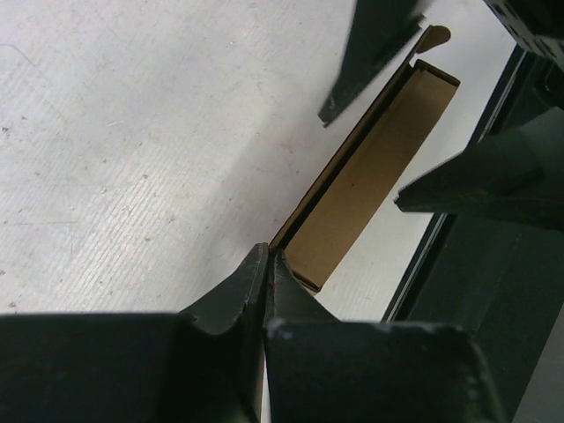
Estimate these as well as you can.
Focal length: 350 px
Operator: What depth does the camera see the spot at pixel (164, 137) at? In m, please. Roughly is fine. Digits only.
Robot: 0.22
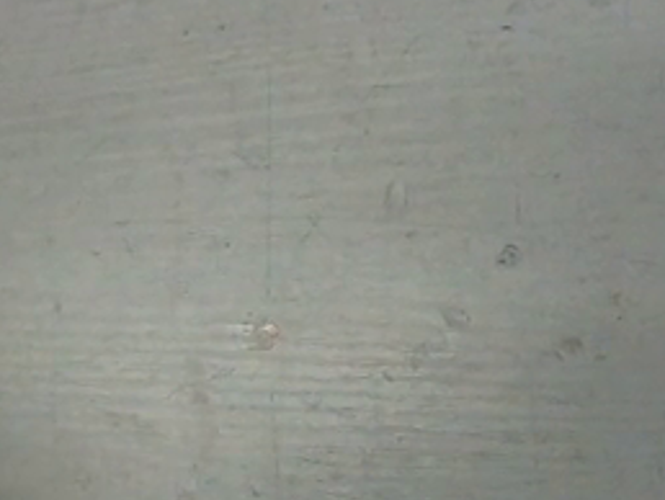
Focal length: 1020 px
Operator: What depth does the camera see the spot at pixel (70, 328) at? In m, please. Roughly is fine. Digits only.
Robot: 0.18
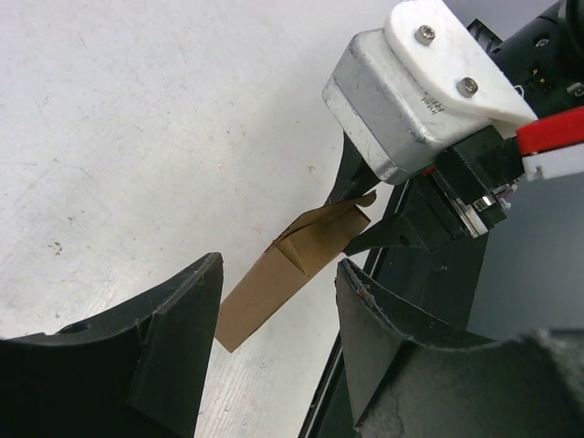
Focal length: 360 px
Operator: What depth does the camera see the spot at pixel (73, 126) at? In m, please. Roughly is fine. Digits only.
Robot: 0.33
